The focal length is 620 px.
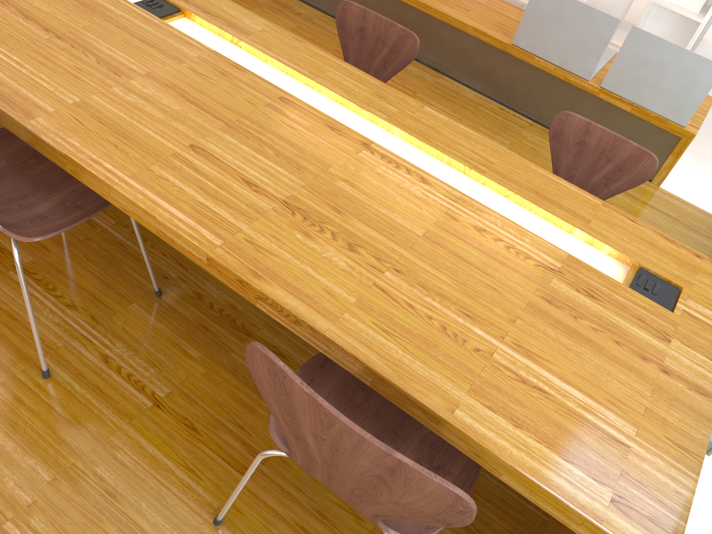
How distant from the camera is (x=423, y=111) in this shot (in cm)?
154

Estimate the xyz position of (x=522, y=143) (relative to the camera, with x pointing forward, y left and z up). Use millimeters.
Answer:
(3294, -890, 659)

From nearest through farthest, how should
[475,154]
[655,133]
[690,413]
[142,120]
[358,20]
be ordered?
[690,413] → [142,120] → [475,154] → [358,20] → [655,133]

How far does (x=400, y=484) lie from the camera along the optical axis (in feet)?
2.71

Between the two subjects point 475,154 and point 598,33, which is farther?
point 598,33

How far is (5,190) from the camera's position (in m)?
1.40

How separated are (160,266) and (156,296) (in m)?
0.12

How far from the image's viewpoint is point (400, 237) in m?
1.21

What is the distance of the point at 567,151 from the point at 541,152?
107 centimetres

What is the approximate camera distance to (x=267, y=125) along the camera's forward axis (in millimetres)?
1373

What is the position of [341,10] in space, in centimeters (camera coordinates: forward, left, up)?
(247, 6, 103)

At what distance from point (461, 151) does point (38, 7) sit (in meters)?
1.10

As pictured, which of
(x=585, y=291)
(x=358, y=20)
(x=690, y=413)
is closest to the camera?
(x=690, y=413)

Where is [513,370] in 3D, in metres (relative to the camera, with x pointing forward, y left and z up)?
(1.03, -0.26, -0.17)

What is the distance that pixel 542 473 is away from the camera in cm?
91

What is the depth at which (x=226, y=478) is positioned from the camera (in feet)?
4.69

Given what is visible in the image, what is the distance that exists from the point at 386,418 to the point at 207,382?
594 millimetres

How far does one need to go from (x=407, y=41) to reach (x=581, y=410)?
1775 mm

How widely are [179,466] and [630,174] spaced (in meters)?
1.74

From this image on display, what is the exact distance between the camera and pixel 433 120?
5.00ft

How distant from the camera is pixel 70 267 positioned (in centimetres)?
175

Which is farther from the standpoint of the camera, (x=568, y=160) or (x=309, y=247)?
(x=568, y=160)
